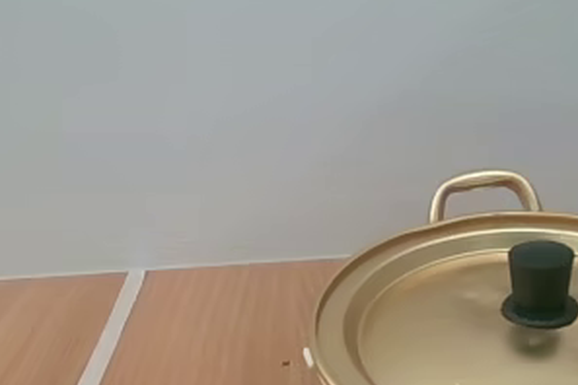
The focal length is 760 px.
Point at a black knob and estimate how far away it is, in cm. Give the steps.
Pixel: (541, 263)
Edge pixels: (541, 240), (541, 327)
Size in pixels = 327 - 240 = 87 px
Physical size ≈ 3.2 cm
Depth = focal length × physical size / size in pixels = 760 × 3.2 / 87 = 28.0 cm
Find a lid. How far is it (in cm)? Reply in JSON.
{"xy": [499, 341], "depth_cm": 26.9}
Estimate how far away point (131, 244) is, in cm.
49.8
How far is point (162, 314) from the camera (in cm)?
45.5
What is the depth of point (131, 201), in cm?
48.2
